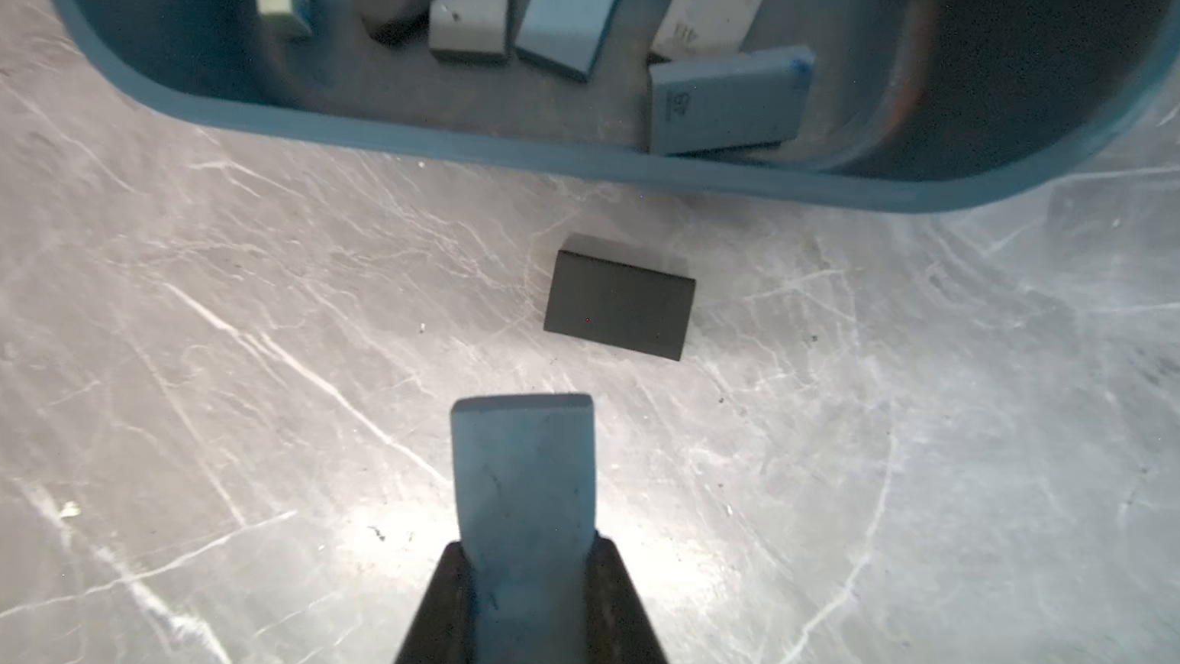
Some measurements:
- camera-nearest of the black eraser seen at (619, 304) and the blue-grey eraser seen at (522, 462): blue-grey eraser
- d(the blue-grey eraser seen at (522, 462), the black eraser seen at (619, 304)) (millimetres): 85
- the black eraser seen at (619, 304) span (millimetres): 44
